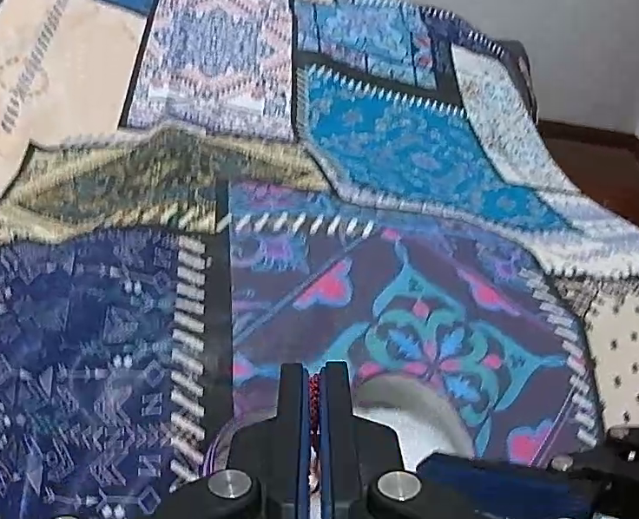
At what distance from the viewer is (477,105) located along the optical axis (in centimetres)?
66.1

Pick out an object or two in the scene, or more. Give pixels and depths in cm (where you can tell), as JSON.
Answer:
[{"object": "red cord necklace", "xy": [313, 394]}, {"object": "tin", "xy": [420, 411], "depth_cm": 20.4}]

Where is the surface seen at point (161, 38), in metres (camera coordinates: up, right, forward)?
(0.245, -0.177, 0.540)

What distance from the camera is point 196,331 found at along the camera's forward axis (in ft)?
0.75

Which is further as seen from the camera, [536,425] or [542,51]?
[542,51]

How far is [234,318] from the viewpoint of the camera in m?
0.24

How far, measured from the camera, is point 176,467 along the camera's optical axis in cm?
18.7

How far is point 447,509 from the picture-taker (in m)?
0.07

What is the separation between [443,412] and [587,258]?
0.24m

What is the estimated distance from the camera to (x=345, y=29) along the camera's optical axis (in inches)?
25.12

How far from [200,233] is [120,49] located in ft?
1.13

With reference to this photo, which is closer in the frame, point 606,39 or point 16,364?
point 16,364

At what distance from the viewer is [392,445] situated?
0.10 metres

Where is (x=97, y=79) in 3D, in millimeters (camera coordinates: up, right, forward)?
(176, -218, 471)

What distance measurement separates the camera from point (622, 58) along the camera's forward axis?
5.641 feet

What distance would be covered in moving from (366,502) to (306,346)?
0.16 meters

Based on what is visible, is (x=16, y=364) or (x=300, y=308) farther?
(x=300, y=308)

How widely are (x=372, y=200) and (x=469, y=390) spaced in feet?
0.53
